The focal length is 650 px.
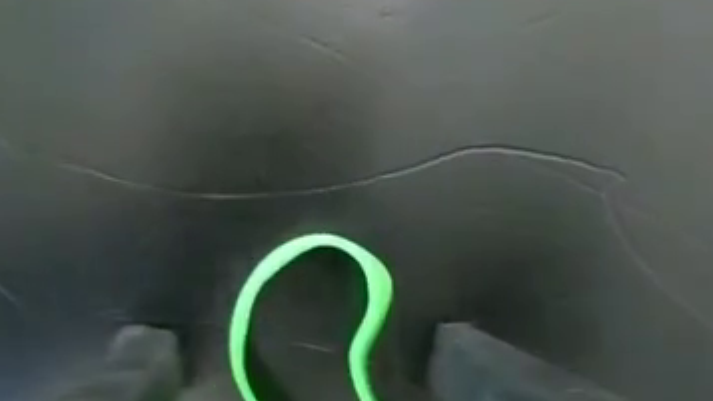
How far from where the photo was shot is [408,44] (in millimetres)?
91

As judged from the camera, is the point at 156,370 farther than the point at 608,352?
No

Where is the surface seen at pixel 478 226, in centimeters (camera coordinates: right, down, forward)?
(1.7, 0.4, 9.7)

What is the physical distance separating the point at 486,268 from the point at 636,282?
0.022 m

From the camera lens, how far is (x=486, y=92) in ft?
0.307

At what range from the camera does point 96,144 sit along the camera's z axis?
88 millimetres

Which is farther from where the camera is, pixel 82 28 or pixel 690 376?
pixel 690 376

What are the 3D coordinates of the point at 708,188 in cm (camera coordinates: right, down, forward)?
(4.9, -0.1, 10.1)

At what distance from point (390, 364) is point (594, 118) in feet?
0.150

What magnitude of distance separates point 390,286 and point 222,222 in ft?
0.087

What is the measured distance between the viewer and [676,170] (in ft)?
0.327

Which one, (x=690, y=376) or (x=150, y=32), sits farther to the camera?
(x=690, y=376)

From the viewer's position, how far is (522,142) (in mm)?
96

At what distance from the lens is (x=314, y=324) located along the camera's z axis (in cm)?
9.8

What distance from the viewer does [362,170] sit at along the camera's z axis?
0.093 meters

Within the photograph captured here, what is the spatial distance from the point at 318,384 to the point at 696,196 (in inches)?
2.40

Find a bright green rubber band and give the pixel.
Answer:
[332,398]

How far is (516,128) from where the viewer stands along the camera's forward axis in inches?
3.74
